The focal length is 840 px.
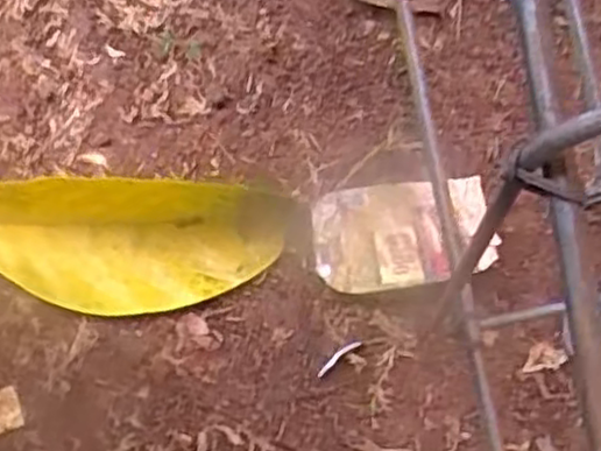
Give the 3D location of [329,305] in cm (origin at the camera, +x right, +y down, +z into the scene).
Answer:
(1.7, 4.8, 49.8)

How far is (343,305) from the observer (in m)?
0.50

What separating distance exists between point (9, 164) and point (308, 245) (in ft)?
0.62

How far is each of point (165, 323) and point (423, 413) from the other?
15.9cm

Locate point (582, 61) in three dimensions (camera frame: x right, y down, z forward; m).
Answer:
(0.173, -0.100, 0.510)

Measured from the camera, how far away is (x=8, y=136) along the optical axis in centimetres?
52.6

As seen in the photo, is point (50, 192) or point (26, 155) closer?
point (50, 192)

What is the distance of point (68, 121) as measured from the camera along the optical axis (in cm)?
53.1

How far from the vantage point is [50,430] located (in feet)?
1.57

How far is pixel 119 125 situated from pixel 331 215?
144mm

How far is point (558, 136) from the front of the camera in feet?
0.60

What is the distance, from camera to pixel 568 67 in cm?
51.6

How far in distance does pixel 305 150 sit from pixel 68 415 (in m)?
0.21

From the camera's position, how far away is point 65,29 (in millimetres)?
550

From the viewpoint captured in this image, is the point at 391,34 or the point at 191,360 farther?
the point at 391,34

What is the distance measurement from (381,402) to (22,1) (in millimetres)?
347

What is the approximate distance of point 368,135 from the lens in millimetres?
540

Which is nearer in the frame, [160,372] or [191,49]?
[160,372]

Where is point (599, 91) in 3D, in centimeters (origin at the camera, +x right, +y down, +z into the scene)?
(19.4, -8.7, 54.2)

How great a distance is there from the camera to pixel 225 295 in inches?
19.68

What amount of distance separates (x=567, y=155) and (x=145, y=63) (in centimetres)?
39.5
